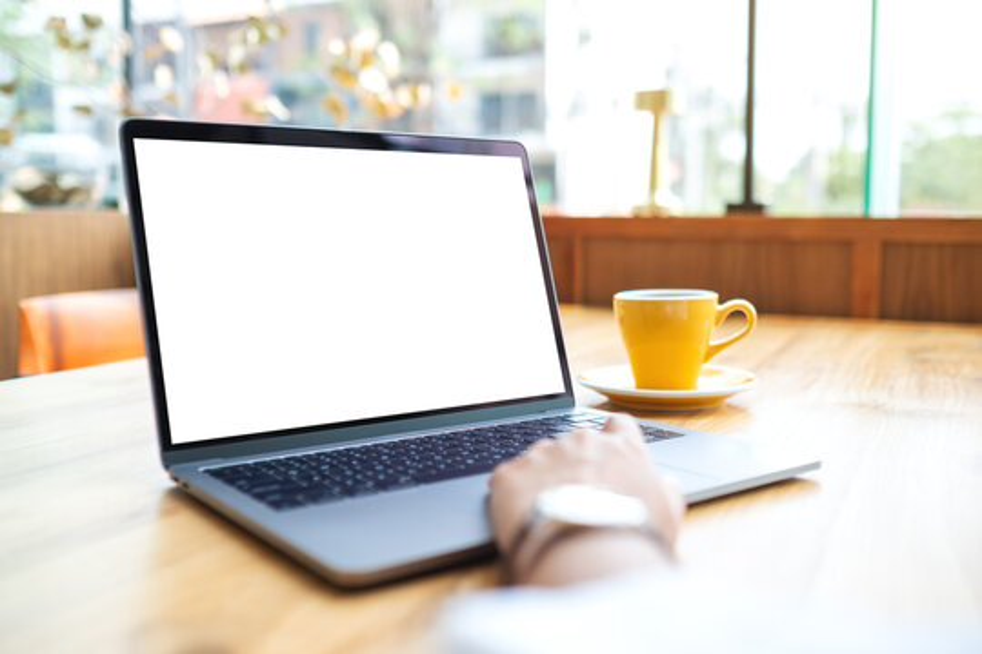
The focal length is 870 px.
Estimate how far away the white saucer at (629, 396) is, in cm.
87.6
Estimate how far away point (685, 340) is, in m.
0.885
